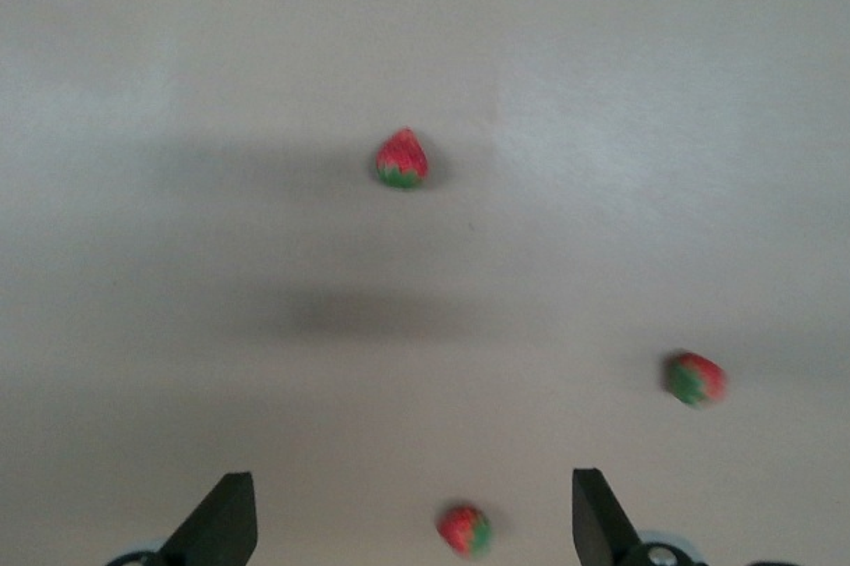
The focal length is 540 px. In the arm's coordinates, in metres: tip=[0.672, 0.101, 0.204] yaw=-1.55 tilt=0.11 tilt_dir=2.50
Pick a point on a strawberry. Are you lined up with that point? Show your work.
Strawberry: at (401, 162)
Spot straight below the gripper: (451, 311)
Gap right in the picture ≈ -0.027 m
Gap up in the picture ≈ 0.097 m
Picture right, in the arm's axes = (cos(yaw), sin(yaw)) = (cos(-1.55), sin(-1.55)) = (0.021, -1.000)
Picture up, in the arm's axes = (-sin(yaw), cos(yaw)) = (1.000, 0.021)
Move = gap right * picture right + gap up * picture up = -0.027 * (0.021, -1.000) + 0.097 * (1.000, 0.021) = (0.096, 0.029) m
New position = tip + move = (0.672, 0.101) + (0.096, 0.029) = (0.768, 0.130) m
Distance to move = sqrt(0.096^2 + 0.029^2) = 0.100 m
Lined up (within 0.02 m)? 0.100 >= 0.02, so no
